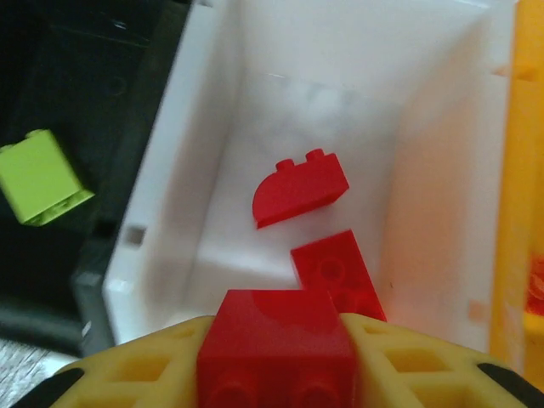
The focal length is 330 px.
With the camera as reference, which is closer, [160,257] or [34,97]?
[160,257]

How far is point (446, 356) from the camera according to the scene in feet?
0.22

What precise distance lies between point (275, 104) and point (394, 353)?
15.8 centimetres

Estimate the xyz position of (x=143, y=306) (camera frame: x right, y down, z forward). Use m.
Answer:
(-0.044, 0.034, 0.111)

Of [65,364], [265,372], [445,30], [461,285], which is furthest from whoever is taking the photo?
[65,364]

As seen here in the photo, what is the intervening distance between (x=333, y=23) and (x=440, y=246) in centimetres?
10.7

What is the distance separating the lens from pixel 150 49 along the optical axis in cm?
11.7

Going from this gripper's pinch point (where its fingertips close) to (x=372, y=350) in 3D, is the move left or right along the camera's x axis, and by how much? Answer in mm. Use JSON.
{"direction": "right", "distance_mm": 19}

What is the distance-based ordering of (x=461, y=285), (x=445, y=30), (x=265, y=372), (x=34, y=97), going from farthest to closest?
(x=34, y=97) > (x=445, y=30) > (x=461, y=285) > (x=265, y=372)

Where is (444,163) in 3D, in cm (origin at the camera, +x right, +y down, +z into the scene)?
(6.9, -1.6, 13.5)

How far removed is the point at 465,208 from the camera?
11.5 centimetres

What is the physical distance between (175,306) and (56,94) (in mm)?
141

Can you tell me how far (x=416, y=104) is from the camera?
0.583ft

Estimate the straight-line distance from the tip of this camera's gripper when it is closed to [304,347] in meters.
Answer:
0.03

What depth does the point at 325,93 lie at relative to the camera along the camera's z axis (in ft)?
0.66

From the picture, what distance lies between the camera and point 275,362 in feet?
0.22

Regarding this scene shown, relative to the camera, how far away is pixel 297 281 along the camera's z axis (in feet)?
0.54

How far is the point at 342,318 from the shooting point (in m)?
0.09

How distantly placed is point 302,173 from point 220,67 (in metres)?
0.06

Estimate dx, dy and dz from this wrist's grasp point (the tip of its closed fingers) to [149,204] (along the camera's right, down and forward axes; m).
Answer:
(-0.041, -0.035, 0.011)

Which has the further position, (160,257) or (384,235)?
(384,235)

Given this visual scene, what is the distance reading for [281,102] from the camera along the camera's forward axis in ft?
0.65

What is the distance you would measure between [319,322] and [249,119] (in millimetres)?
141

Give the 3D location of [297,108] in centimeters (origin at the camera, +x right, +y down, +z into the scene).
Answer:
(1.4, -5.7, 19.7)

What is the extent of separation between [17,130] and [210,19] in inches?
5.54

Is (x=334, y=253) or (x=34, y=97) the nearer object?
(x=334, y=253)

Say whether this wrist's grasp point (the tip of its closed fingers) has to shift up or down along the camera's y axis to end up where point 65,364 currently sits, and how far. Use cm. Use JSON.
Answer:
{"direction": "down", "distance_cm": 4.6}
